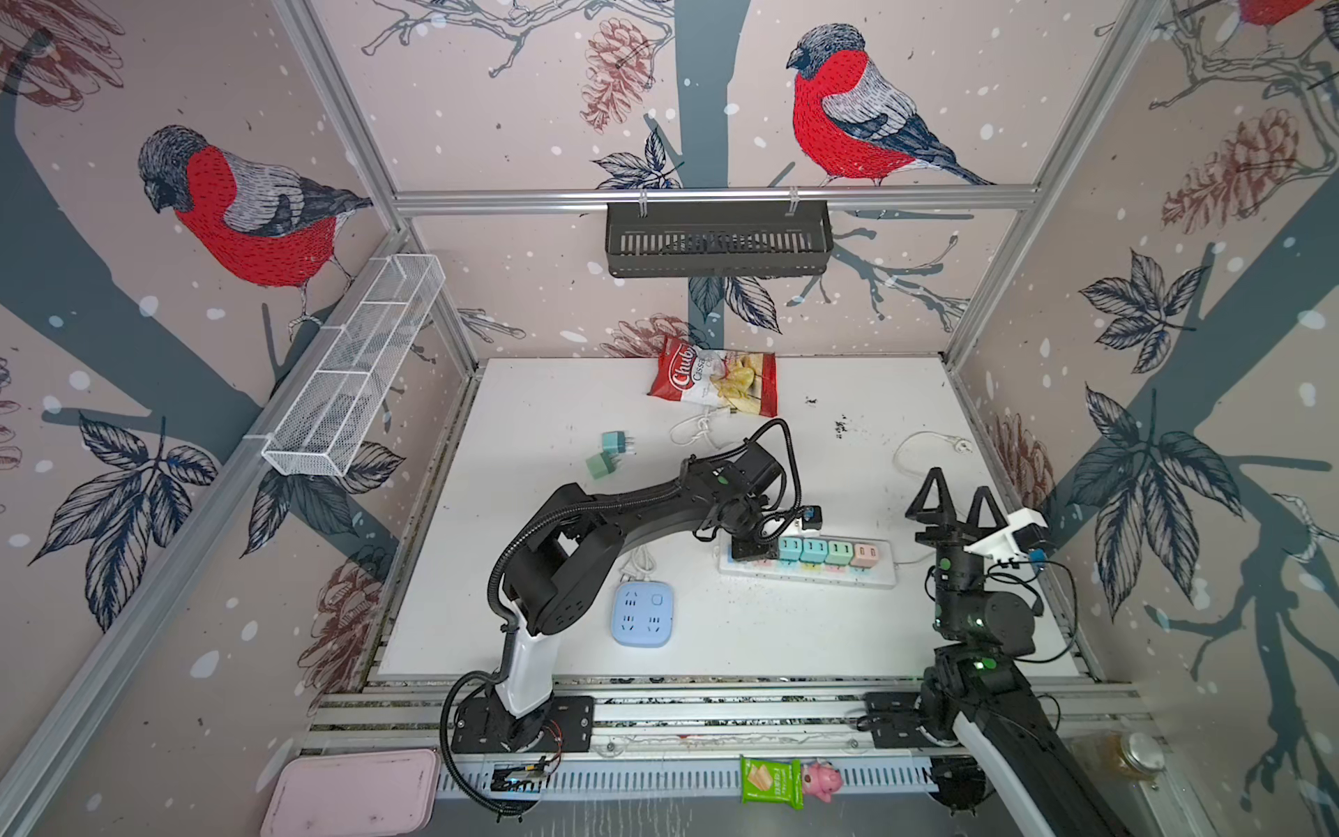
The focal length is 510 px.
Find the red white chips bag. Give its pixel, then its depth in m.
(747, 383), 1.153 m
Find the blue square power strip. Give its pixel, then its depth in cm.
(642, 615), 82.6 cm
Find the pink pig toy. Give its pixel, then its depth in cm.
(820, 779), 68.2 cm
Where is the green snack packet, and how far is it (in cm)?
(761, 782), 69.0 cm
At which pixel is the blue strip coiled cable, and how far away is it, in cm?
(631, 570), 88.8 cm
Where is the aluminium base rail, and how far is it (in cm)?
(648, 747), 73.3 cm
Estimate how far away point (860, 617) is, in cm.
85.5
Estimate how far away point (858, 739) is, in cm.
73.3
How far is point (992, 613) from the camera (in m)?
0.567
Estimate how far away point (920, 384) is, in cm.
119.1
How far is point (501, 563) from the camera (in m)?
0.451
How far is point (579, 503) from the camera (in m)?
0.521
